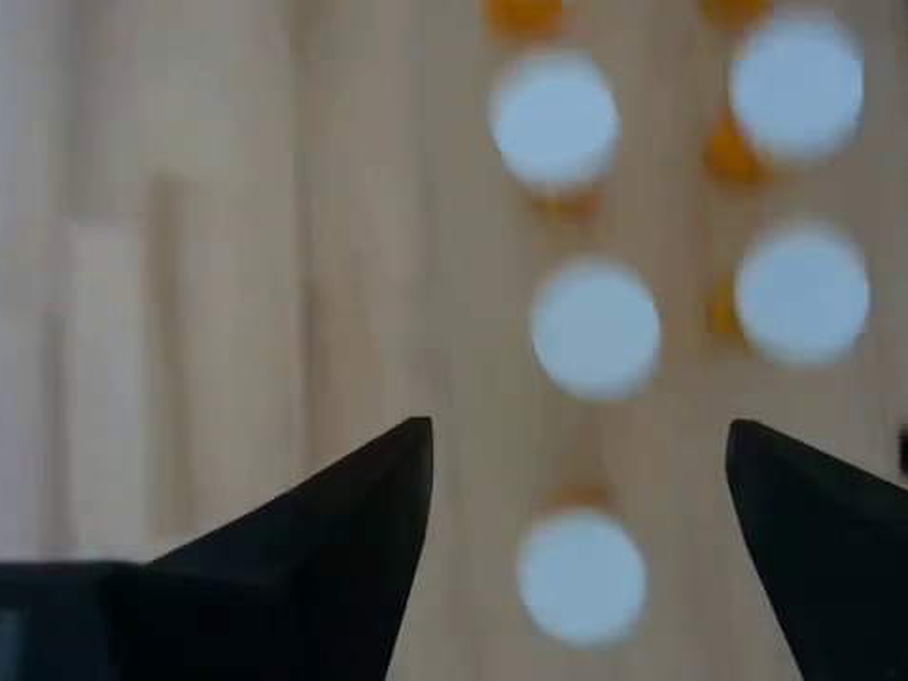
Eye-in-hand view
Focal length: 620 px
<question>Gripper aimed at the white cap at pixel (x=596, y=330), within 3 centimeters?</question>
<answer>Yes</answer>
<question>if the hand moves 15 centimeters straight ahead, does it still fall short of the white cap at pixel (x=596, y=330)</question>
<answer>No</answer>
